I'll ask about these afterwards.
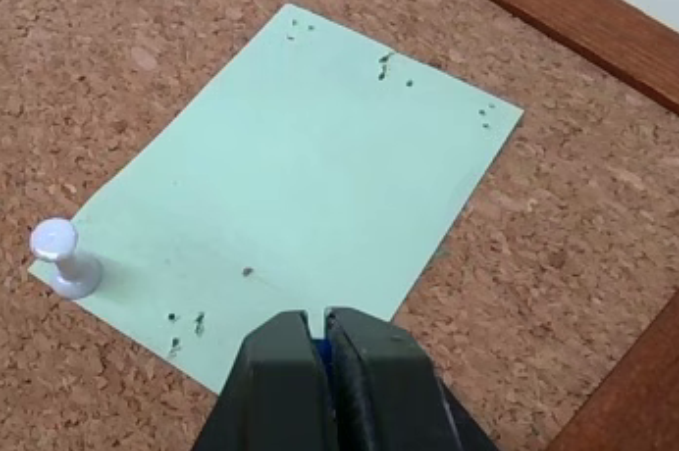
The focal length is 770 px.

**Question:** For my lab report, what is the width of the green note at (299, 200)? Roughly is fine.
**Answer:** 5 cm

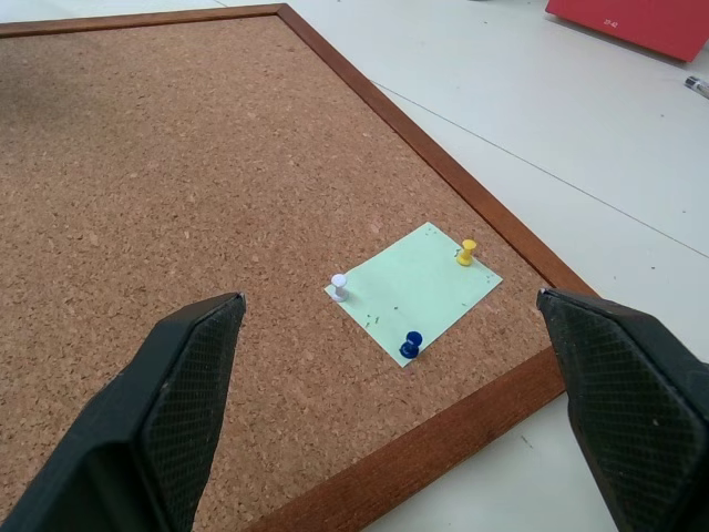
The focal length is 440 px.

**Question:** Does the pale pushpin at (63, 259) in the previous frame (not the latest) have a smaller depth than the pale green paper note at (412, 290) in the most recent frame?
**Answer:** yes

